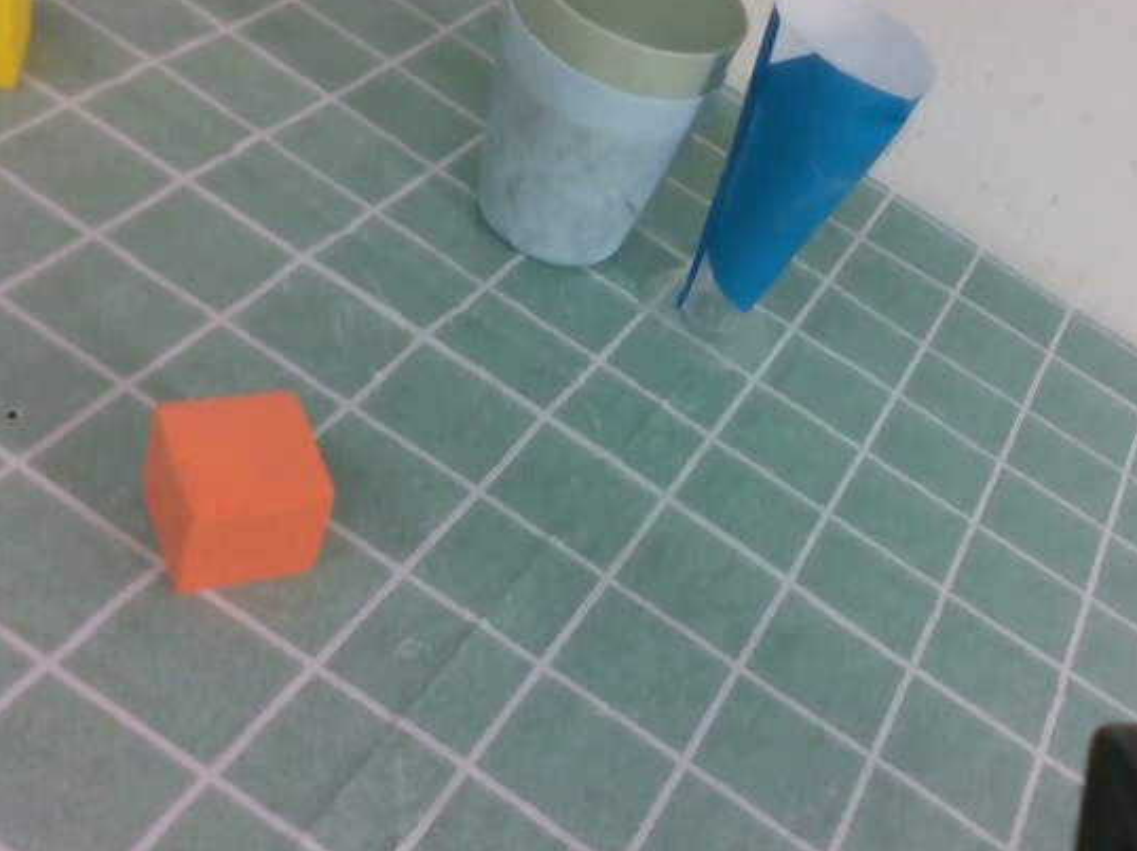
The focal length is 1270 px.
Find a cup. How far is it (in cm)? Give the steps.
Location: (599, 129)
Edge pixels: (500, 47), (683, 139)
Size in pixels = √((683 − 500)² + (139 − 47)²) = 205 px
Physical size ≈ 6.8 cm
Depth = focal length × physical size / size in pixels = 1270 × 6.8 / 205 = 42.1 cm
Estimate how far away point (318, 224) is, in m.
0.45
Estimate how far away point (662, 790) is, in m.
0.36
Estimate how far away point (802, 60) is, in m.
0.40
